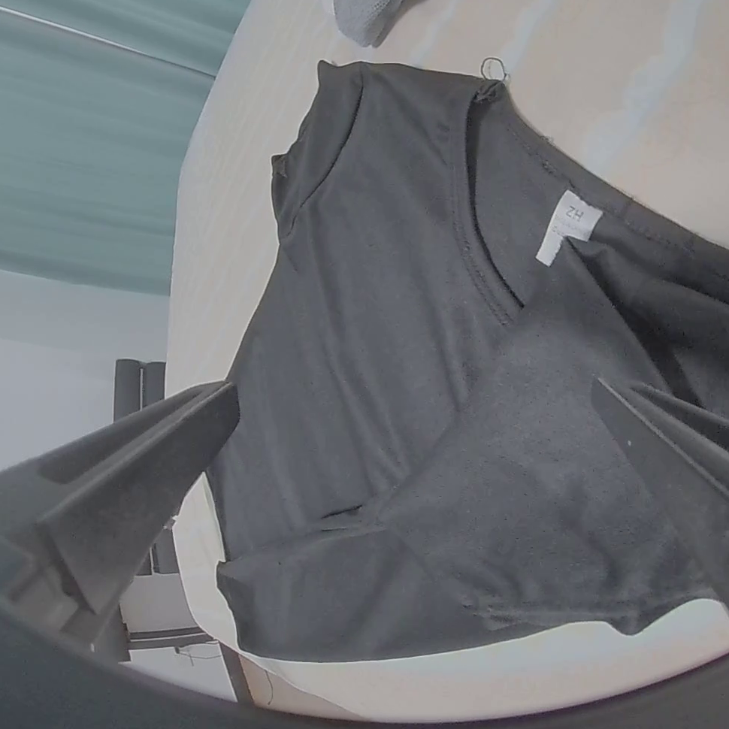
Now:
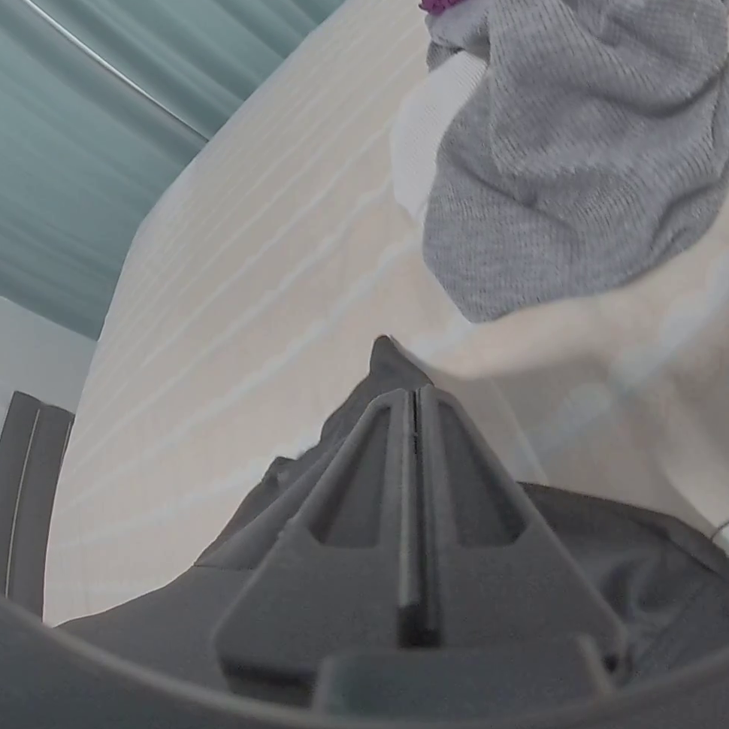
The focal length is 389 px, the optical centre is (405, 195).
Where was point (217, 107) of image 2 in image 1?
[217, 46]
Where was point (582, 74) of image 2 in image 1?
out of view
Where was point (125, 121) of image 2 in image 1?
[142, 85]
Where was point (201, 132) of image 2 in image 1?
[209, 72]
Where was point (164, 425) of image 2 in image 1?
[225, 253]
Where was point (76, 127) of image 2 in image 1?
[102, 105]
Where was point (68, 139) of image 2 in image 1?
[99, 118]
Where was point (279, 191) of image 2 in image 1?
[270, 62]
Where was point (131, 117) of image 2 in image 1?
[146, 79]
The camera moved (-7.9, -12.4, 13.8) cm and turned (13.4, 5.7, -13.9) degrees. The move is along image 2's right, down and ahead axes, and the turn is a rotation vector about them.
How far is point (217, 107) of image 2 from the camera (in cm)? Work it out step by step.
Same point in image 1: (217, 46)
Lens distortion: too large to triangulate
Estimated depth ~ 129.7 cm
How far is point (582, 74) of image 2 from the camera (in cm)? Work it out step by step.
Same point in image 1: out of view, so can't triangulate
Estimated depth ~ 14.4 cm
